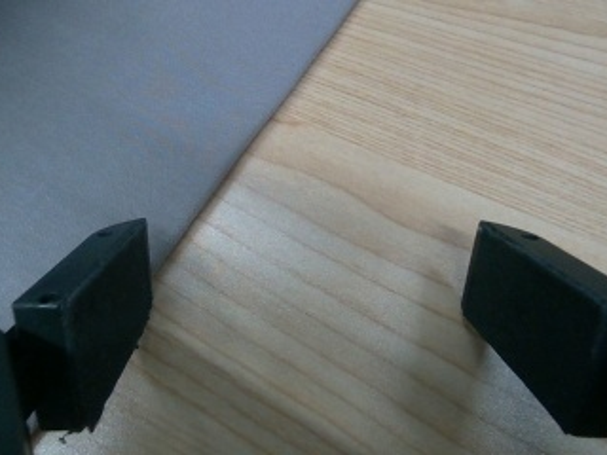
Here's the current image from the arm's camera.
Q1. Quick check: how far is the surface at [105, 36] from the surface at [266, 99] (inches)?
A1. The direct distance between the surface at [105, 36] and the surface at [266, 99] works out to 2.7 inches.

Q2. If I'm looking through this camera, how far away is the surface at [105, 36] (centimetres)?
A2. The depth of the surface at [105, 36] is 14.7 centimetres.

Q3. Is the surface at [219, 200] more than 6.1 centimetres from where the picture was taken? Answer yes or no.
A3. yes

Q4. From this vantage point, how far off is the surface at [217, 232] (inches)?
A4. The surface at [217, 232] appears at a camera distance of 4.5 inches.

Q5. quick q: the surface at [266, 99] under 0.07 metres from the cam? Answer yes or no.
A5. no

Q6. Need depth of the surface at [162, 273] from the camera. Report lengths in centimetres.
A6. From the viewpoint of this photo, the surface at [162, 273] is 10.7 centimetres away.

